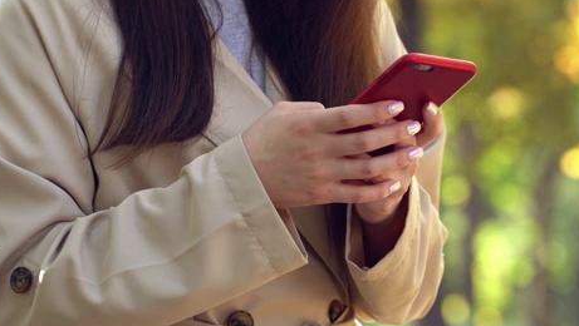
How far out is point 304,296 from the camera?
2135 mm

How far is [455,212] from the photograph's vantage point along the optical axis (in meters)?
30.0

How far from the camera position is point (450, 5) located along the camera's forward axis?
40.6ft

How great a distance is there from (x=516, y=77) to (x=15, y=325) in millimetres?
10950

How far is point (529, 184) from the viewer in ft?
84.9

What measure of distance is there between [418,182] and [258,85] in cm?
46

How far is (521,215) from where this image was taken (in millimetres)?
34124

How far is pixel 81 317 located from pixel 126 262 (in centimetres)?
10

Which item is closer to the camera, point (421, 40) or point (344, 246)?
point (344, 246)

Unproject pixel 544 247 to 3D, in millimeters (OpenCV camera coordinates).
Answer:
(4977, 1655, 25014)

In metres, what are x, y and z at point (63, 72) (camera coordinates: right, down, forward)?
(-0.35, -0.14, 2.00)

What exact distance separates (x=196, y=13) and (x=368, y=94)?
0.41 meters

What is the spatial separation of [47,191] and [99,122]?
0.15 m

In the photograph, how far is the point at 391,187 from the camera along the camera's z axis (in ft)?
6.36

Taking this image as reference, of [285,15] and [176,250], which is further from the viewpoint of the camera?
[285,15]

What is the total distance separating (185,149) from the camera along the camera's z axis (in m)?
2.04

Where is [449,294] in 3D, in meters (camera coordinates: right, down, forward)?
(3.70, 3.04, 29.77)

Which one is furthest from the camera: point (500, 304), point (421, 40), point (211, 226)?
point (500, 304)

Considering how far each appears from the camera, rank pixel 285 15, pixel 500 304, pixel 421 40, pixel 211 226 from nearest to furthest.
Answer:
pixel 211 226 → pixel 285 15 → pixel 421 40 → pixel 500 304

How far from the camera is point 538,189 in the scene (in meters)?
24.3

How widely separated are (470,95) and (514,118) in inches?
37.2

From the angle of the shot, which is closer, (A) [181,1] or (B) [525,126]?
(A) [181,1]

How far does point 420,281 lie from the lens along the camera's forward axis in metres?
2.24
